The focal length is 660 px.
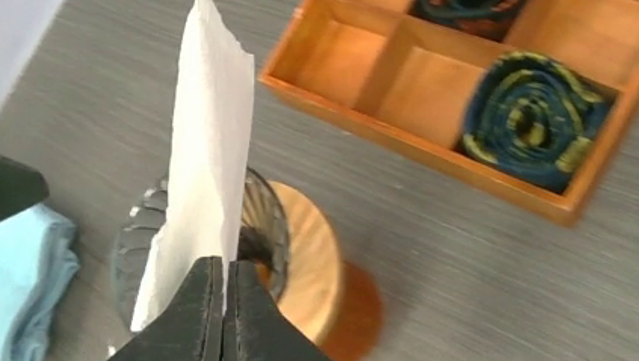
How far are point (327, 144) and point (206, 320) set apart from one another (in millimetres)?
457

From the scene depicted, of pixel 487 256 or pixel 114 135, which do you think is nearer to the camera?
pixel 487 256

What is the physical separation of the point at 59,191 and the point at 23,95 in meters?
0.149

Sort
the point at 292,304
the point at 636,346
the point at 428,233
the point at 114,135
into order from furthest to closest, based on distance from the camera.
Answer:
1. the point at 114,135
2. the point at 428,233
3. the point at 636,346
4. the point at 292,304

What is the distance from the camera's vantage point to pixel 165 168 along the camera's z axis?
61.1cm

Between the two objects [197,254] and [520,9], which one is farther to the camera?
[520,9]

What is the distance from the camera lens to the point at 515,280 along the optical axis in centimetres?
46.6

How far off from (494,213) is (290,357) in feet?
1.373

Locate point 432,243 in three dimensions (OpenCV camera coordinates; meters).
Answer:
(0.082, 0.047, 0.495)

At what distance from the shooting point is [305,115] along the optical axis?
0.572 m

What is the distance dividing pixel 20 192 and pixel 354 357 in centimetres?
28.9

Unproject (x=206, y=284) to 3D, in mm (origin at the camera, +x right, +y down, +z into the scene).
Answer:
(-21, 19, 120)

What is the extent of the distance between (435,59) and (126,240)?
29.9cm

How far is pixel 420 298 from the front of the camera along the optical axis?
48.5 centimetres

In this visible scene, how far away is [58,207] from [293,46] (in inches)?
11.75

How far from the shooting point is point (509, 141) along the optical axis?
45.9 cm

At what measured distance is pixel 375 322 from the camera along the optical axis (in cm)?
48.8

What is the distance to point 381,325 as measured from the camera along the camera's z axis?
1.602 feet

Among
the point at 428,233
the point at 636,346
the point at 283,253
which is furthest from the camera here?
the point at 428,233

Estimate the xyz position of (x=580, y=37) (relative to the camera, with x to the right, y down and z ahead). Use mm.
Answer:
(187, -104, 502)

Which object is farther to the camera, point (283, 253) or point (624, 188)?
point (624, 188)

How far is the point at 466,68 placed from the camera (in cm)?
52.6

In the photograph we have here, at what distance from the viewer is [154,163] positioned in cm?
61.8
